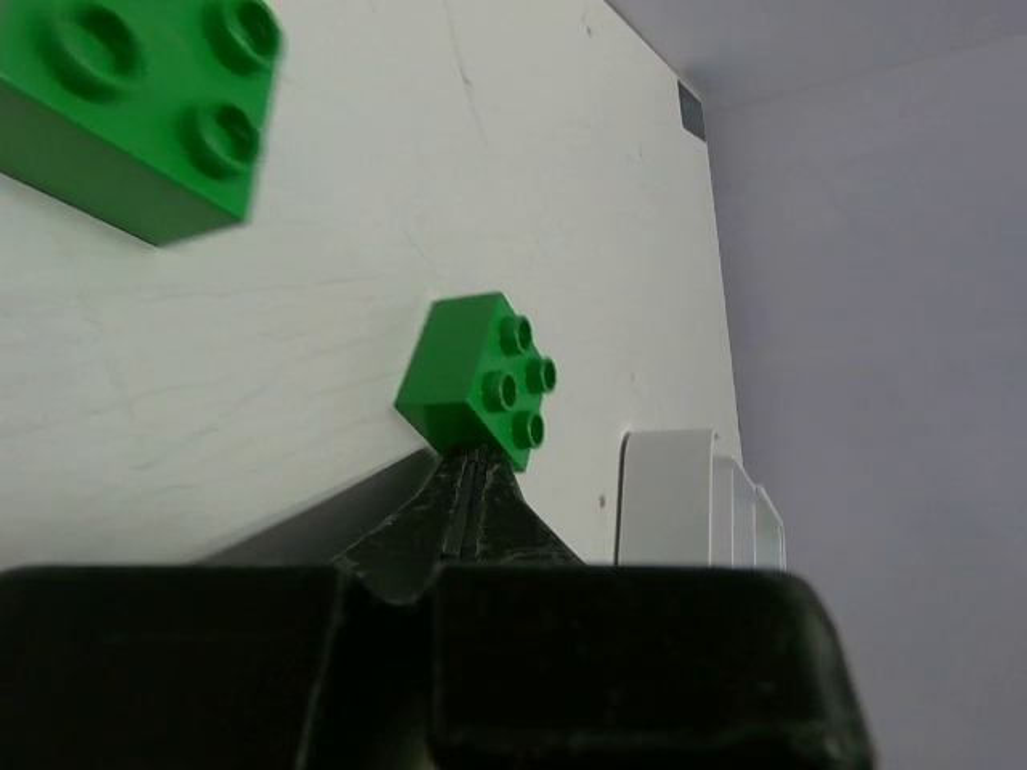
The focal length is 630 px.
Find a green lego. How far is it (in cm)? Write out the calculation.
Pixel: (475, 384)
Edges: (463, 444), (500, 294)
Size in pixels = √((500 − 463)² + (444 − 294)²) = 154 px
Physical size ≈ 3.5 cm
Distance from the camera = focal length × physical size / size in pixels = 630 × 3.5 / 154 = 14.3 cm
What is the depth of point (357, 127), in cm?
13.3
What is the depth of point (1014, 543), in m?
0.577
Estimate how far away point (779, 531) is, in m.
0.472
